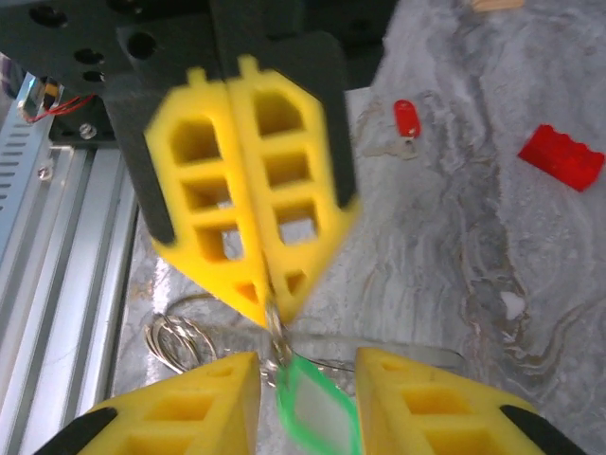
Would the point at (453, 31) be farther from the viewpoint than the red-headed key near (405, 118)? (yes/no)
Yes.

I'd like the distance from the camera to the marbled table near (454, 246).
Approximately 30 centimeters.

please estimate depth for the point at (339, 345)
Approximately 26 centimeters.

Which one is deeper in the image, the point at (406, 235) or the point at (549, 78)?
The point at (549, 78).

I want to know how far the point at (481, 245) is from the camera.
Approximately 30 centimeters.

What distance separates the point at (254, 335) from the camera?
Approximately 26 centimeters.

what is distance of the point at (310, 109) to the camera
Approximately 8 centimeters.

